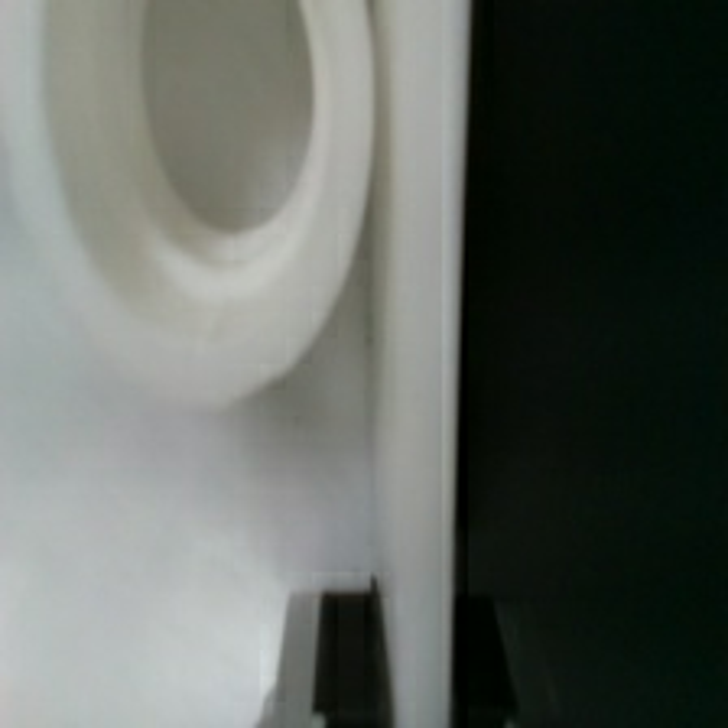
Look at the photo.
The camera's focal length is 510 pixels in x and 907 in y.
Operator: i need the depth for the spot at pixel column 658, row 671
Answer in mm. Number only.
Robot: 112
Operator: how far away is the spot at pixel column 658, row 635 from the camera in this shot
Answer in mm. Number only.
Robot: 110
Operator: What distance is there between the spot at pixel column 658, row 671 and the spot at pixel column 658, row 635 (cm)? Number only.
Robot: 0.5
